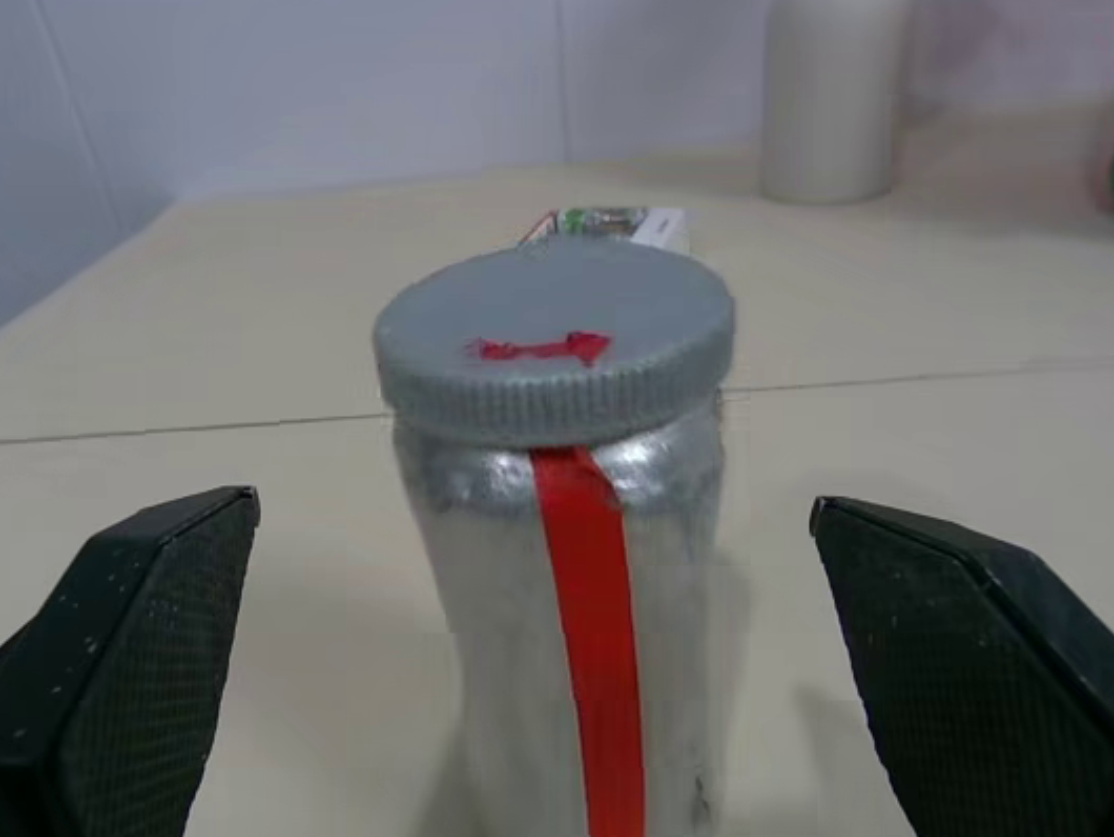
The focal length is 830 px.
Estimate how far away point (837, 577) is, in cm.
9.6
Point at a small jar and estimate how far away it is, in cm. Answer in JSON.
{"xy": [553, 371], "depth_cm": 10.1}
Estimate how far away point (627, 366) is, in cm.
10.1
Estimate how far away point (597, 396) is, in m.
0.101
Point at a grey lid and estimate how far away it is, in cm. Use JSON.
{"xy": [469, 375], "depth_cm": 10.3}
